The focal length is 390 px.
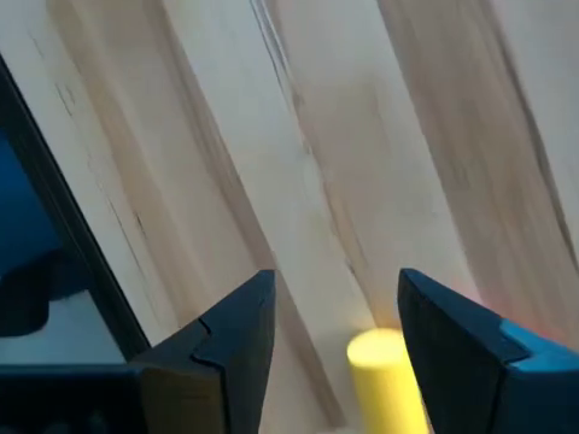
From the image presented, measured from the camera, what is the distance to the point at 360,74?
0.171 m

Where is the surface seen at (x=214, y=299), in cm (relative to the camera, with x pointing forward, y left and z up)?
(21.8, 4.1, -4.6)

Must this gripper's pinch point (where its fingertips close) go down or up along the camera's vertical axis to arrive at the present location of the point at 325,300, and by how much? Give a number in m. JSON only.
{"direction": "down", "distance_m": 0.025}

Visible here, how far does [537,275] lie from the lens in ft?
0.576

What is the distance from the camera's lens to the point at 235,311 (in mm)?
79

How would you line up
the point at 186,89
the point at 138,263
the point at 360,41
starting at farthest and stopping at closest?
1. the point at 138,263
2. the point at 186,89
3. the point at 360,41

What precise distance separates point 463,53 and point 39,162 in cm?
22.3

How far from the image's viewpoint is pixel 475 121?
0.543 ft

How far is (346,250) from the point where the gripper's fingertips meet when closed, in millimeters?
86

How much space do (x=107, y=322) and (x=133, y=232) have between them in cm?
6.2

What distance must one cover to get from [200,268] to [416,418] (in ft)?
0.435

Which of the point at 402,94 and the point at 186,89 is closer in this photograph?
the point at 402,94

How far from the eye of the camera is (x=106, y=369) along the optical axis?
3.6 centimetres

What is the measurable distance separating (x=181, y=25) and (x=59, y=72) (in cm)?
7.2

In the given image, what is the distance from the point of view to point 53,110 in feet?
0.689

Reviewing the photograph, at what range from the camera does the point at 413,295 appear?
91 millimetres

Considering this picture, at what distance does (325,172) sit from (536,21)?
10.6 centimetres

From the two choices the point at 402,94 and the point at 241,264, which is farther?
the point at 241,264

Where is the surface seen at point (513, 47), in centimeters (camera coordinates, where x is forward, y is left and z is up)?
(15.6, -9.2, 6.9)

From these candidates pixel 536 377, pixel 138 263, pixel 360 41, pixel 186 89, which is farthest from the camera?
pixel 138 263

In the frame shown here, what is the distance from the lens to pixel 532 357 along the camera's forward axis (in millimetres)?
59

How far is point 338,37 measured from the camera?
0.557 feet

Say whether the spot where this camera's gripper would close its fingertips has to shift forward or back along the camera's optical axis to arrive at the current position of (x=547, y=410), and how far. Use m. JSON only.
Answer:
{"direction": "back", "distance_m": 0.059}

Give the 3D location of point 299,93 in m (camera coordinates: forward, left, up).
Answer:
(0.179, -0.005, 0.057)

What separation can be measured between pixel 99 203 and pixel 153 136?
0.051 metres

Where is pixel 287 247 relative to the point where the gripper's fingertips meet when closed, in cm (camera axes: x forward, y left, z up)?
(9.1, 1.5, 0.3)

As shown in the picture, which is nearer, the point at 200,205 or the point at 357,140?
the point at 357,140
